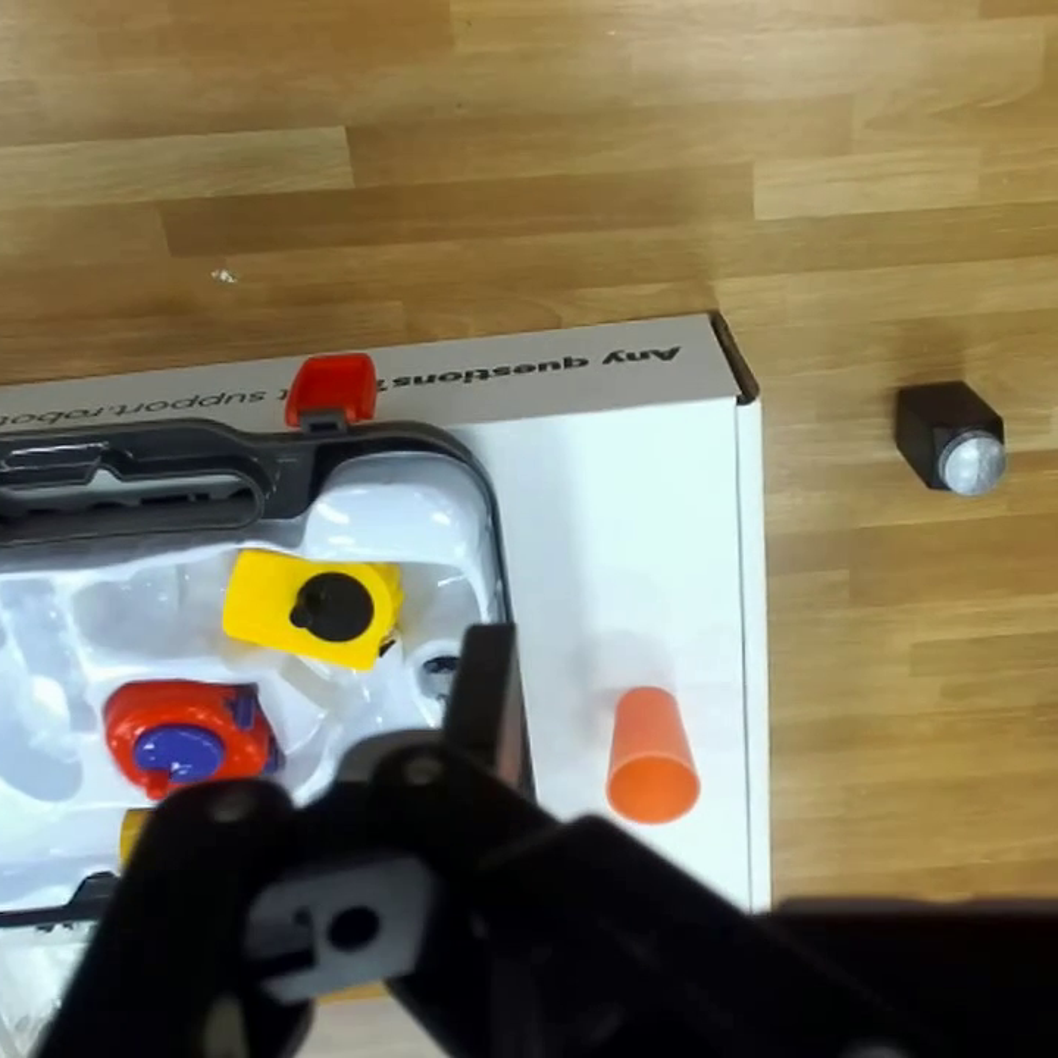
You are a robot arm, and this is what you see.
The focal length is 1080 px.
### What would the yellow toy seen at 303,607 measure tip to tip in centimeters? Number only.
6.3

